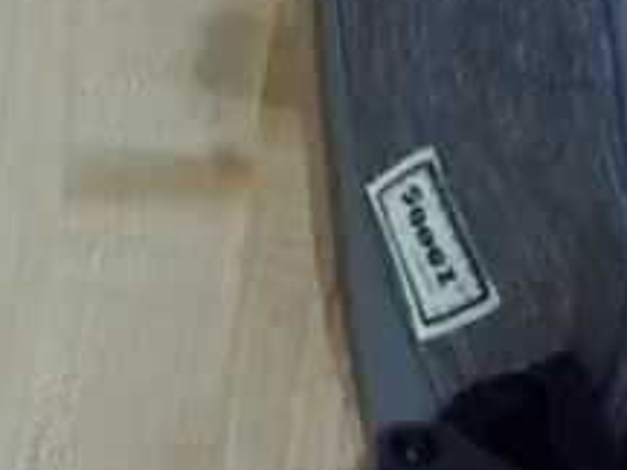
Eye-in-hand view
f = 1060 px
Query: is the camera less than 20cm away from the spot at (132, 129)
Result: no
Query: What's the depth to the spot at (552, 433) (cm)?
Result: 14.9cm
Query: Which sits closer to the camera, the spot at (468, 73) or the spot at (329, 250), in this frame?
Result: the spot at (468, 73)
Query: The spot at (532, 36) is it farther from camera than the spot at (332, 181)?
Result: no
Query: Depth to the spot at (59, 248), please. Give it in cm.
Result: 25.9cm
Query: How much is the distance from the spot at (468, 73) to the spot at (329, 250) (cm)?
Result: 6.5cm
